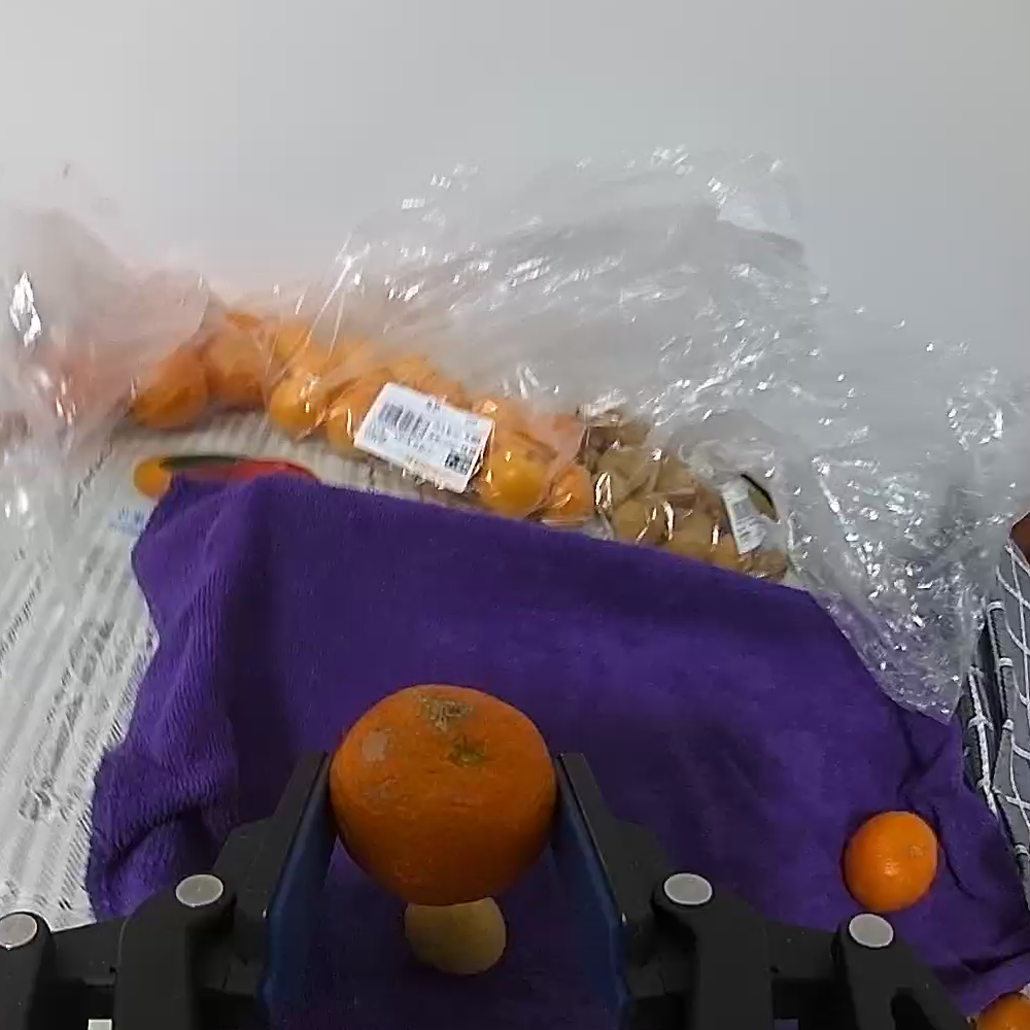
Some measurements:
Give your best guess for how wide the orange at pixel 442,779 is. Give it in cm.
The orange at pixel 442,779: about 3.8 centimeters.
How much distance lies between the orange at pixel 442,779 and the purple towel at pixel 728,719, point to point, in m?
Somewhere around 0.186 meters.
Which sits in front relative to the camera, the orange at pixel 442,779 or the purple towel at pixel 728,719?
The orange is closer.
